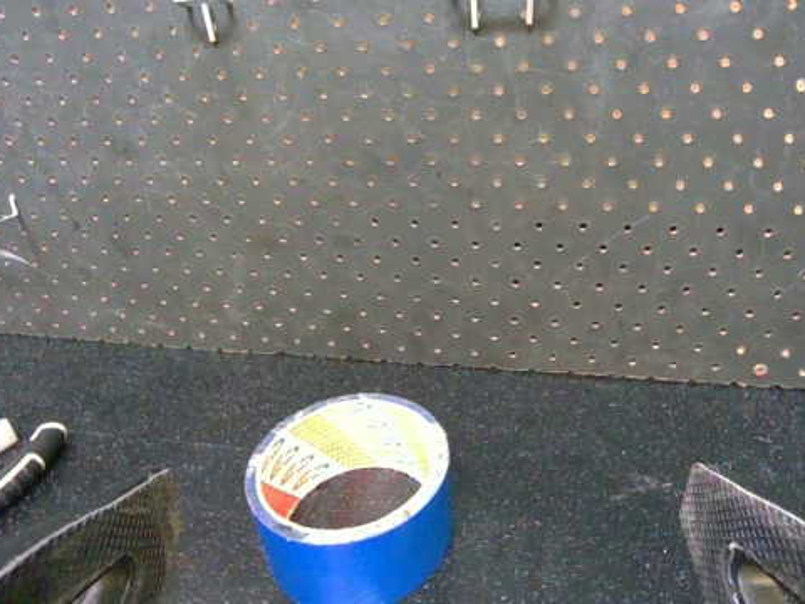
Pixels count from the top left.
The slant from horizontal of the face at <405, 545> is 87°.
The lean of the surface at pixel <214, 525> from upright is 90°.
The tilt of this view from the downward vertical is 60°.
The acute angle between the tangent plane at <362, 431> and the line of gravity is 2°.
